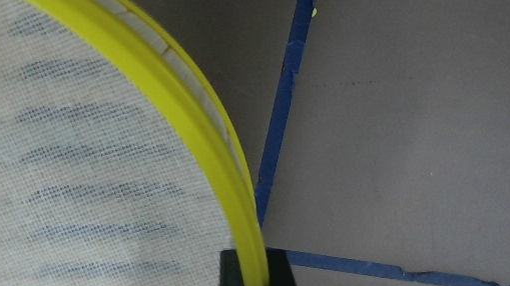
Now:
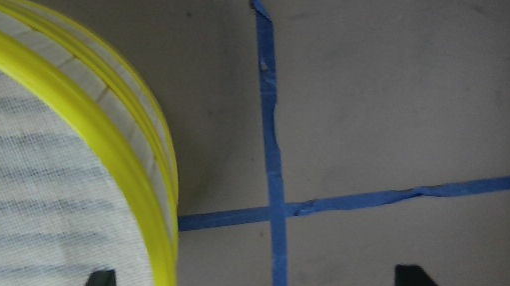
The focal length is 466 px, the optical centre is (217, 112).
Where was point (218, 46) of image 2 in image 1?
out of view
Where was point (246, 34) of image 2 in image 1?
out of view
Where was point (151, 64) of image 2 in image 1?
out of view
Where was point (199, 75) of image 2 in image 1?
out of view
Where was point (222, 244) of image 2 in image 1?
out of view
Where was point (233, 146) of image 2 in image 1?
out of view
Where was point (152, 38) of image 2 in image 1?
out of view
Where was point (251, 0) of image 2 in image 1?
out of view
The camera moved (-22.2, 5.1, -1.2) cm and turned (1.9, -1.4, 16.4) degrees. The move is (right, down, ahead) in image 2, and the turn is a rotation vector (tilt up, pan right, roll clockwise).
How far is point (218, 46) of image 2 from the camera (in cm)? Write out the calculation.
In image 1: out of view, so can't triangulate
Depth by eye ≈ 26.9 cm
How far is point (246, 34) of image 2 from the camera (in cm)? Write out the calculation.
In image 1: out of view, so can't triangulate
Depth by eye ≈ 26.9 cm
